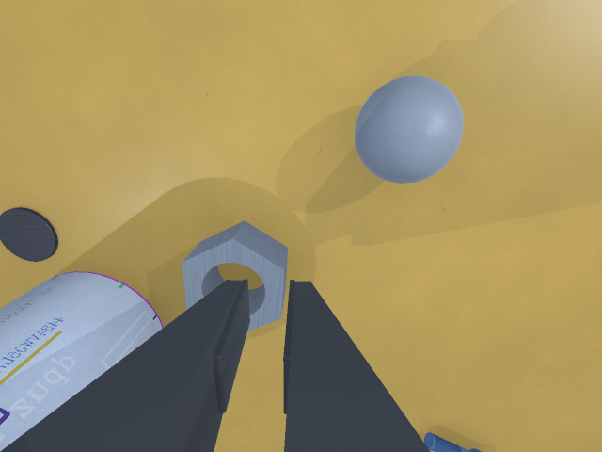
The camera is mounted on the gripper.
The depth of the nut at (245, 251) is 108mm.
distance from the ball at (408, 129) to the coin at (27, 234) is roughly 161mm
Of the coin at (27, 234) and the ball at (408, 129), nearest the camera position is the ball.
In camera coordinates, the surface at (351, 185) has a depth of 119mm.
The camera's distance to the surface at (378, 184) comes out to 118mm.
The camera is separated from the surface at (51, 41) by 104mm.
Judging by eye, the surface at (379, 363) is 150mm from the camera.
